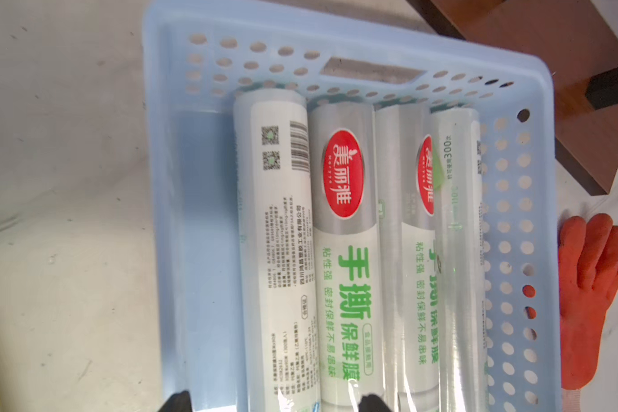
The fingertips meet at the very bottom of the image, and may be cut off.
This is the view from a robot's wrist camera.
Out of the plastic wrap roll near (275, 205) and the orange glove, the TCP is closer to the plastic wrap roll.
